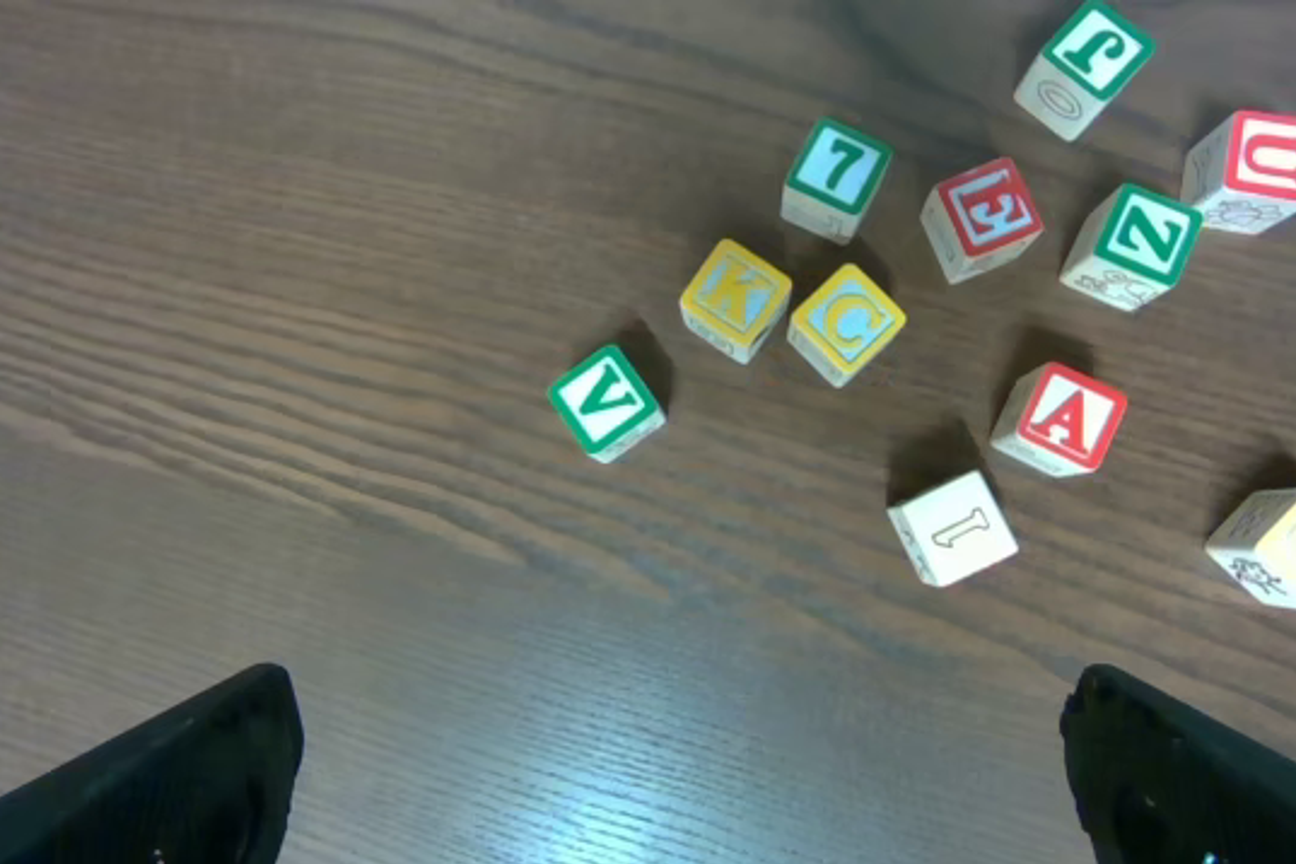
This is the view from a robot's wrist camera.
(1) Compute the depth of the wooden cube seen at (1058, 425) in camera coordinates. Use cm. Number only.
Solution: 26.2
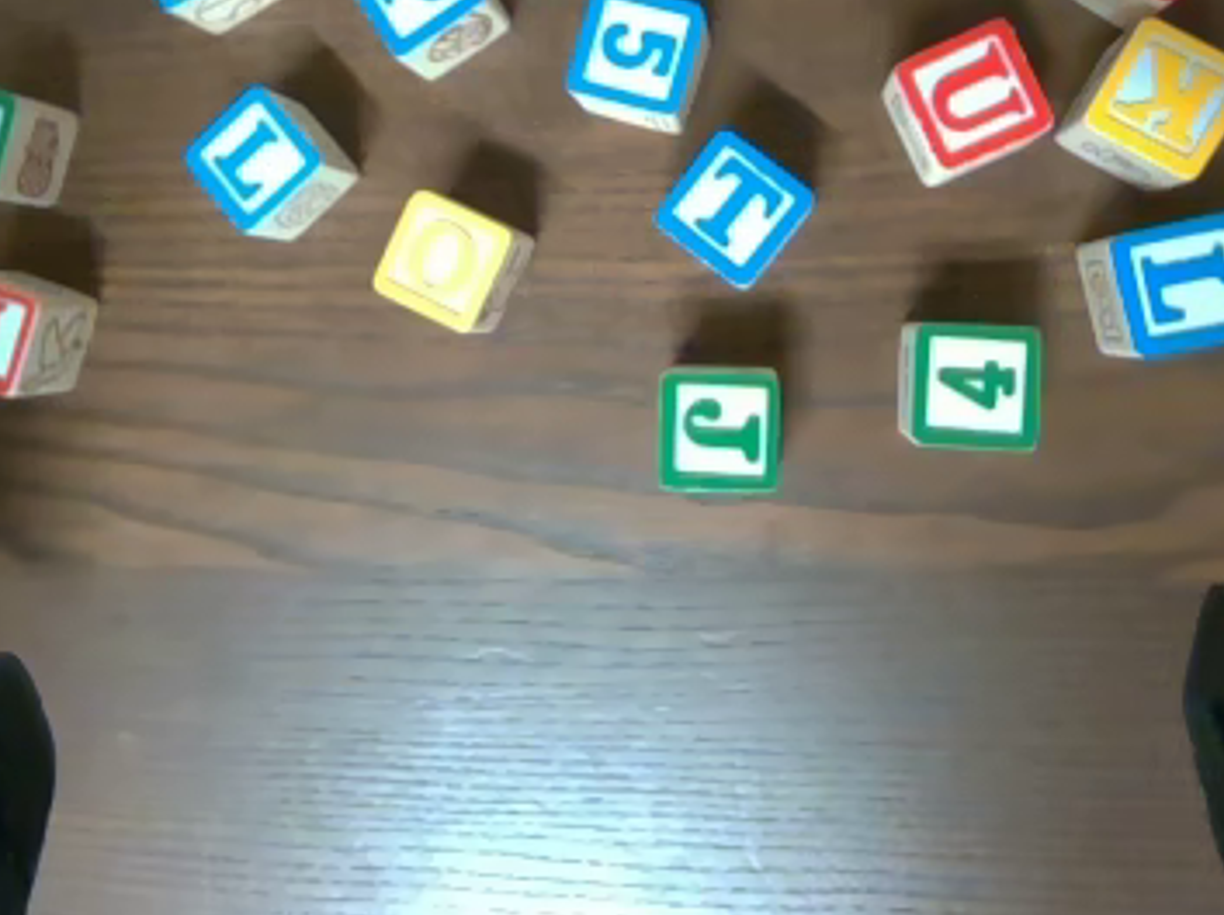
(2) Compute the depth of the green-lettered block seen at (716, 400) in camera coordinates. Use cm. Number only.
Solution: 28.6
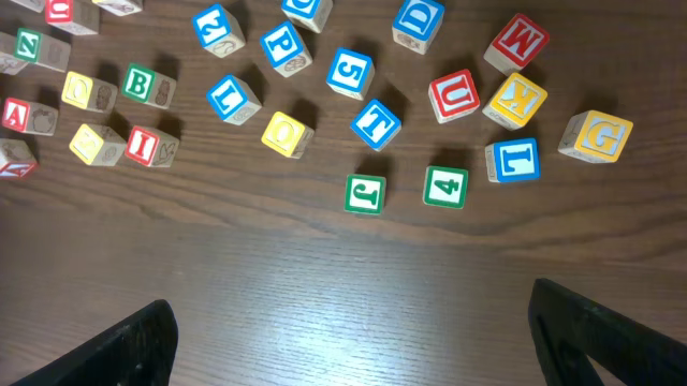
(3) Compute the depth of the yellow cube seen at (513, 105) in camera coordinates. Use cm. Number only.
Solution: 25.8
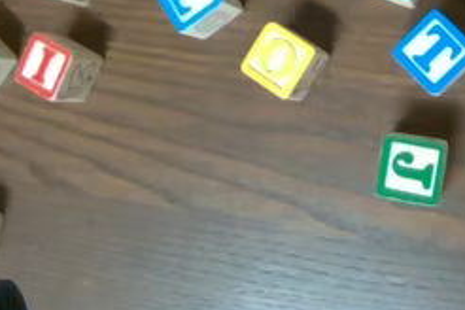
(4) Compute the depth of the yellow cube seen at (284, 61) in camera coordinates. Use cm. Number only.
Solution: 30.7
